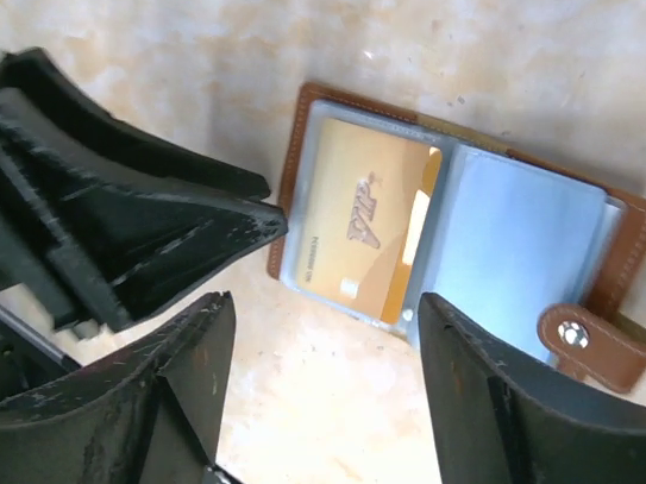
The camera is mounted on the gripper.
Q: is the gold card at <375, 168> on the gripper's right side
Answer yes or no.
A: Yes
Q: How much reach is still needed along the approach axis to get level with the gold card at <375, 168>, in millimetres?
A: 83mm
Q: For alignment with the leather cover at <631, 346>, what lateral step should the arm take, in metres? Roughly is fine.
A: 0.10m to the right
